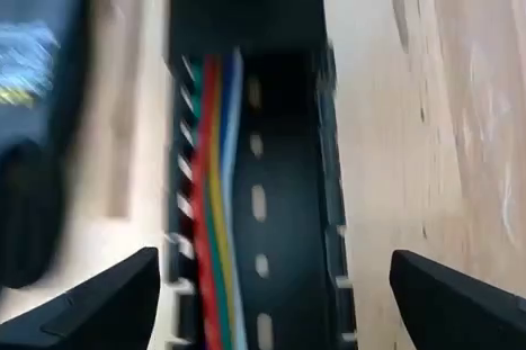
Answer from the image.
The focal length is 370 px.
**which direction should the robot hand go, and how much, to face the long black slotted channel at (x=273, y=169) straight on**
Left: 0.1 centimeters / up: 2.1 centimeters

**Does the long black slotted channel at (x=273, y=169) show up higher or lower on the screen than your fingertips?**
Higher

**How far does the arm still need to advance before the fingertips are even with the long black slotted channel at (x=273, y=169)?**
3.9 centimeters

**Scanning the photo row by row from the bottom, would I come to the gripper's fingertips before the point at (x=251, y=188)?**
Yes

